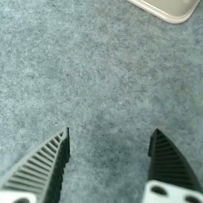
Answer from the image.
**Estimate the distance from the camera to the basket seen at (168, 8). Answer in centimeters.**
about 20.4 cm

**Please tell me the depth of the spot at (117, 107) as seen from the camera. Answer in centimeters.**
about 18.4 cm

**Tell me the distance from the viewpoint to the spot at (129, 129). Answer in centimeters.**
about 17.9 cm

